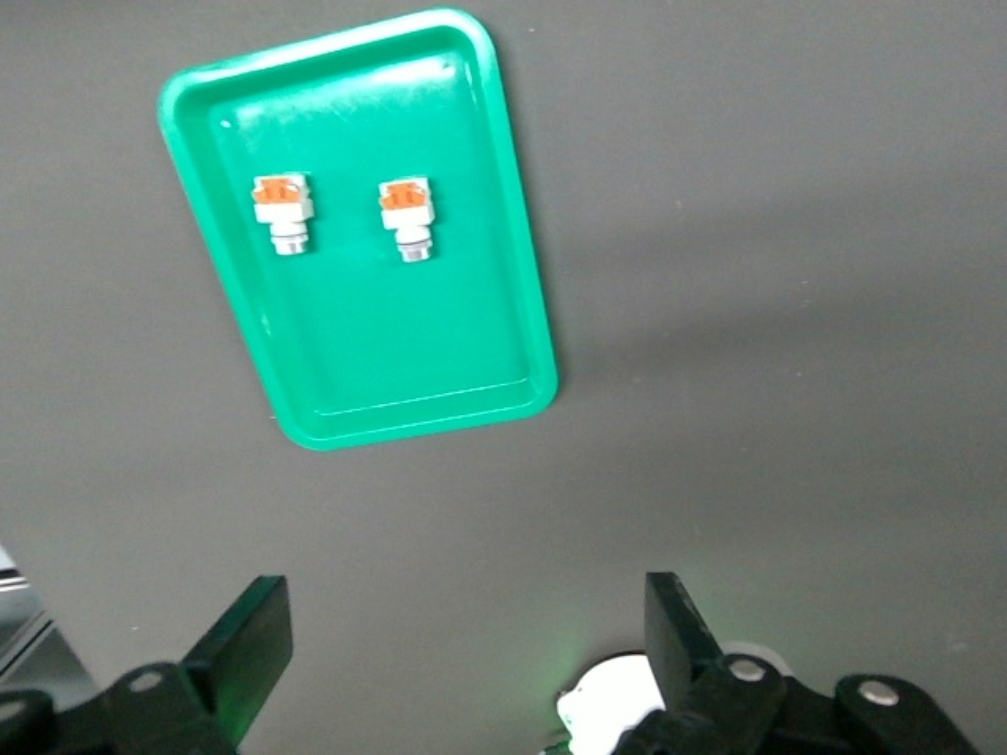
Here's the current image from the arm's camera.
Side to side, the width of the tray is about 10.3 inches.
